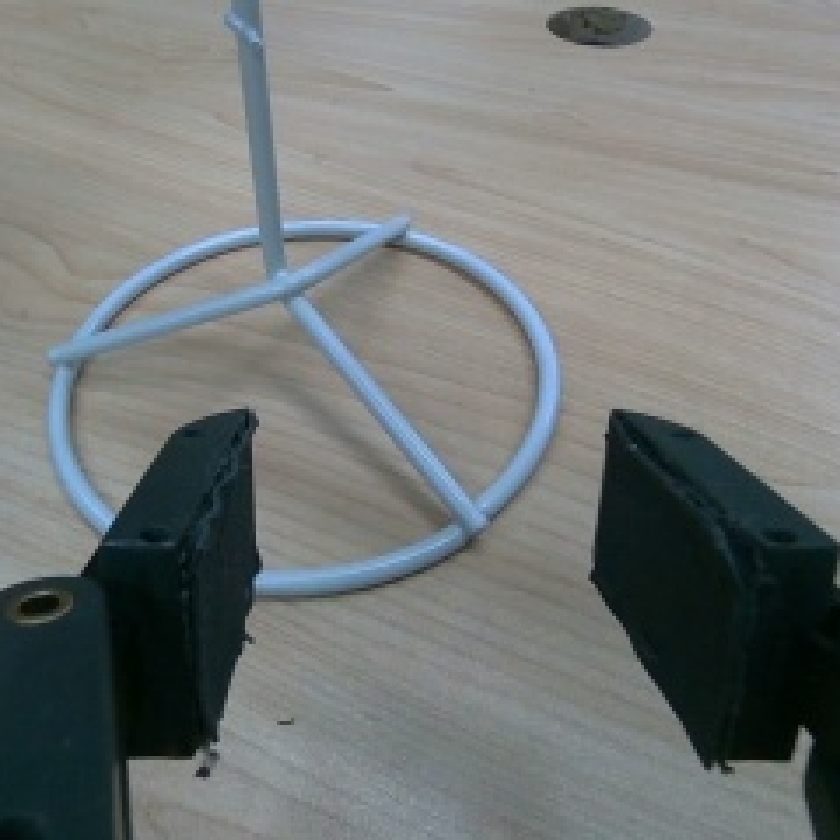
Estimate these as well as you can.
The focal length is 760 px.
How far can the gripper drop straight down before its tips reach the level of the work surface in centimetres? 5.9
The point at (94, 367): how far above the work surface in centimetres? 0.0
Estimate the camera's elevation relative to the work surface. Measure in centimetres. 14.7
